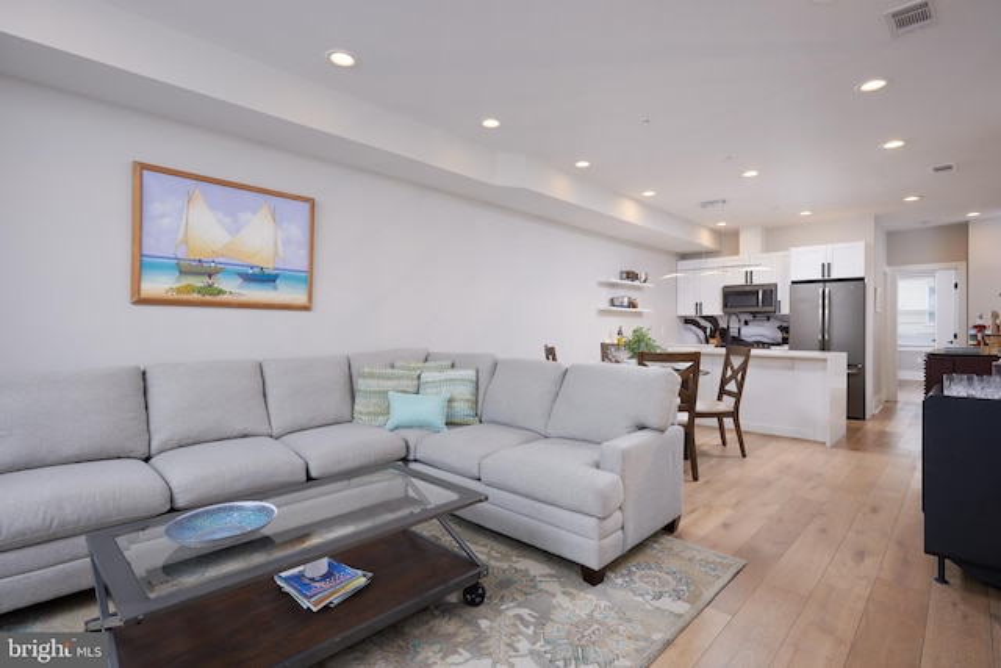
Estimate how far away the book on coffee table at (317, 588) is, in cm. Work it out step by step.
Edges: (289, 596), (369, 572)
Physical size ≈ 30.7 cm
Size in the image = √((369 − 289)² + (596 − 572)²) = 84 px
Focal length ≈ 490 px
Distance from the camera = focal length × physical size ÷ size in the image = 490 × 30.7 ÷ 84 = 179.1 cm
